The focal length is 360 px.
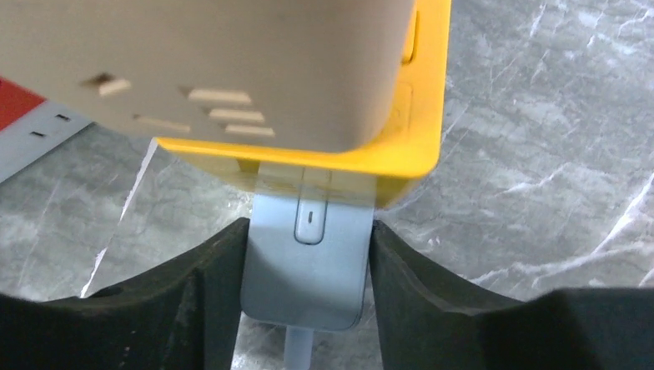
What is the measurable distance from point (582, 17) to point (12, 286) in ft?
0.935

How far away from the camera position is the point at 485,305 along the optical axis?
0.065m

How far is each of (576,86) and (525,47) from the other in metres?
0.027

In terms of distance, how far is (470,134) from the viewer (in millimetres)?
158

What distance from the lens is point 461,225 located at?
0.153 metres

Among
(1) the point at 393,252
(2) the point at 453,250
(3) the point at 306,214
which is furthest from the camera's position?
(2) the point at 453,250

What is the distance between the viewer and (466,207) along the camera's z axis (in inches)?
6.04

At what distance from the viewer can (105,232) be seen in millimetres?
162

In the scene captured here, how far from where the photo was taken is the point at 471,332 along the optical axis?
49 mm

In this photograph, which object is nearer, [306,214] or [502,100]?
[306,214]

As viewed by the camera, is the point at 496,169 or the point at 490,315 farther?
the point at 496,169

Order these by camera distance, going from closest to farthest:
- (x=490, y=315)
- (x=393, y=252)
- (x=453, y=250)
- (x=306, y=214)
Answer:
(x=490, y=315), (x=393, y=252), (x=306, y=214), (x=453, y=250)

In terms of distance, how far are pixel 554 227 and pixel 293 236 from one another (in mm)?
108

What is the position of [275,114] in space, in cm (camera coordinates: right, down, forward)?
(-0.8, -1.1, 5.5)

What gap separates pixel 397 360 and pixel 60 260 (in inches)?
6.10

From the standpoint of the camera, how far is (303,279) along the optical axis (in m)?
0.127

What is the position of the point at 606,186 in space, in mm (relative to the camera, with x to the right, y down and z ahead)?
(117, 0, 151)

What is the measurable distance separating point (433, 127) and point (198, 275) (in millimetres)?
65

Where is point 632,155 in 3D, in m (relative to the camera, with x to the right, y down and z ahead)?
(0.129, -0.012, 0.152)

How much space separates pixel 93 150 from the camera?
0.551 feet

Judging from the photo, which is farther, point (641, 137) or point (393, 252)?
point (641, 137)

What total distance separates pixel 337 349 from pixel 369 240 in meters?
0.054

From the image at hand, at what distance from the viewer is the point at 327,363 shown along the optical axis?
0.487 feet
